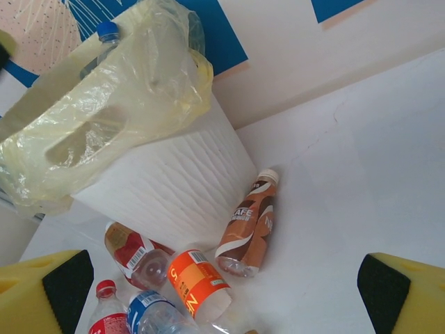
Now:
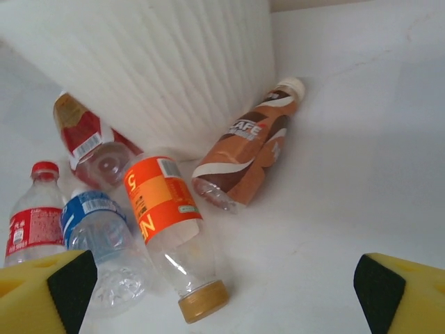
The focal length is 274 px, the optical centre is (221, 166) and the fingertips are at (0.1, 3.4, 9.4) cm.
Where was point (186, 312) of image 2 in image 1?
out of view
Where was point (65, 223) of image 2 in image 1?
[132, 320]
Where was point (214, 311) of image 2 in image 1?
out of view
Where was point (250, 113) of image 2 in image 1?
[244, 201]
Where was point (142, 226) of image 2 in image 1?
[188, 304]
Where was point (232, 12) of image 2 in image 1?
[211, 149]
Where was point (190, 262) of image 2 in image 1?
[231, 326]
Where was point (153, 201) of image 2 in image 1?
[192, 282]
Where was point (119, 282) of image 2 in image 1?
out of view
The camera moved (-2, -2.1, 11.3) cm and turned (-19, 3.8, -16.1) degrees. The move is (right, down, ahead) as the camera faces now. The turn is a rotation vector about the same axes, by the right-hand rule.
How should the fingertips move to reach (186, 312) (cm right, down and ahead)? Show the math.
In image 1: out of view, so can't triangulate
Estimated depth ≈ 21.6 cm
Right of the camera = (x − centre x) × depth / focal length = (186 − 221) × 21.6 / 274 = -2.8 cm
Down from the camera = (y − centre y) × depth / focal length = (312 − 166) × 21.6 / 274 = 11.5 cm
Offset = (right, down, depth) − fingertips = (-2.8, 11.5, 21.6) − (0.1, 3.4, 9.4) = (-2.9, 8.1, 12.2) cm
If I closed now, would that point be between the fingertips? no
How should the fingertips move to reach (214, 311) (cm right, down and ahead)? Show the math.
In image 1: out of view, so can't triangulate
Estimated depth ≈ 23.5 cm
Right of the camera = (x − centre x) × depth / focal length = (214 − 221) × 23.5 / 274 = -0.6 cm
Down from the camera = (y − centre y) × depth / focal length = (311 − 166) × 23.5 / 274 = 12.4 cm
Offset = (right, down, depth) − fingertips = (-0.6, 12.4, 23.5) − (0.1, 3.4, 9.4) = (-0.7, 9.0, 14.1) cm
If I closed now, would that point be between the fingertips? no
